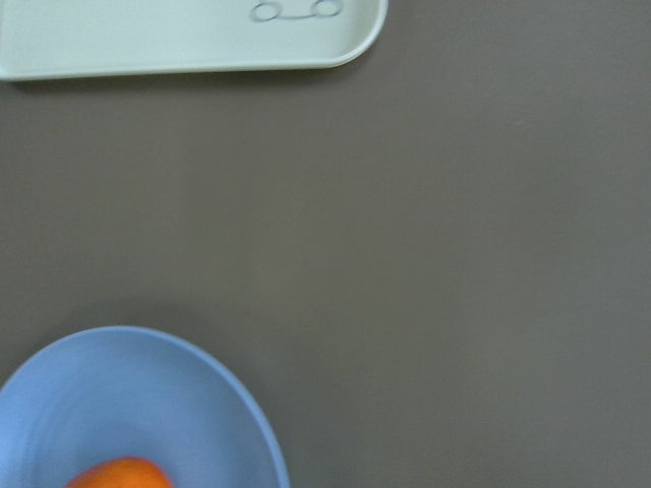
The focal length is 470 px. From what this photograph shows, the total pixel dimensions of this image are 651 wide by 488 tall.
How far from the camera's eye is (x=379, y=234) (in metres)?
0.290

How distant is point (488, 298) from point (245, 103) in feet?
0.647

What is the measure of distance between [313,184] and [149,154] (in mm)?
119

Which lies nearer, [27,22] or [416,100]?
[416,100]

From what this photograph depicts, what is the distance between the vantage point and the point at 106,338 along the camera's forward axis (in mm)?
295

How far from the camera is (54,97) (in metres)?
0.341

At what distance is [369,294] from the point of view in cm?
28.9

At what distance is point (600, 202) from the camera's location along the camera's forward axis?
0.265 m

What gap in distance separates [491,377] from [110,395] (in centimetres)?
24.6

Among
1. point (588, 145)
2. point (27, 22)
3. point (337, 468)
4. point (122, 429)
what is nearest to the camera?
point (588, 145)

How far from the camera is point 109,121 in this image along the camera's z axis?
331mm

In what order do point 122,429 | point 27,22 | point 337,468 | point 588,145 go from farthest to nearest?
point 27,22
point 122,429
point 337,468
point 588,145

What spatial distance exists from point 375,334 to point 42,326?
23.9cm

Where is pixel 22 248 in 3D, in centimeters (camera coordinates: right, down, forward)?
(-22.2, 0.4, 34.2)

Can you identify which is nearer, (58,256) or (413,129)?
(413,129)

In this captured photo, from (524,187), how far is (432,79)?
0.085 meters

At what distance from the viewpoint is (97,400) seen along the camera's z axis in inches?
12.47

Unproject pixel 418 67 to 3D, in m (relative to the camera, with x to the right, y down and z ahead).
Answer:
(0.056, -0.107, 0.288)

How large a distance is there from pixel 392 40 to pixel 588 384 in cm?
23.3

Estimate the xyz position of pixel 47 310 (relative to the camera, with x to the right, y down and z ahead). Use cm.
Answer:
(-20.0, 4.9, 33.6)

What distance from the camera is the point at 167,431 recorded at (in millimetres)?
309

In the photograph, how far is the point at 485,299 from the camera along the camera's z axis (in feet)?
0.905

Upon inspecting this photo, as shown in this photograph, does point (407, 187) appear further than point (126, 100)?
No
